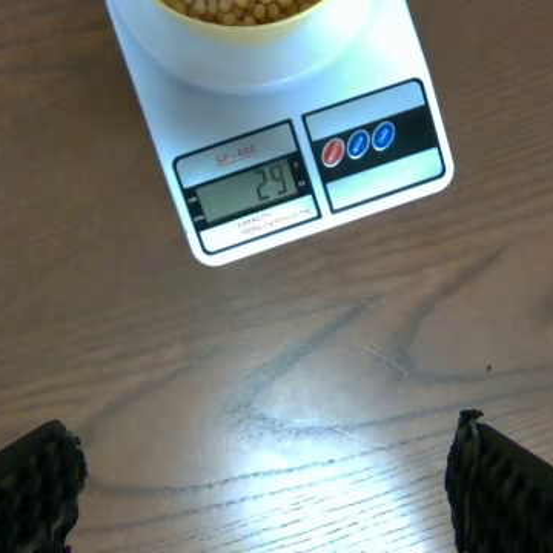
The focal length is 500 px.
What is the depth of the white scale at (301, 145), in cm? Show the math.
Real size ≈ 14.9 cm
Edge pixels: (153, 136), (419, 47)
Apparent size = √((419 − 153)² + (136 − 47)²) = 280 px
Depth = focal length × real size / apparent size = 500 × 14.9 / 280 = 26.6 cm
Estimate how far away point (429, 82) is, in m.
0.266
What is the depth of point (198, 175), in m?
0.266
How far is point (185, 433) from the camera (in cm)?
29.2
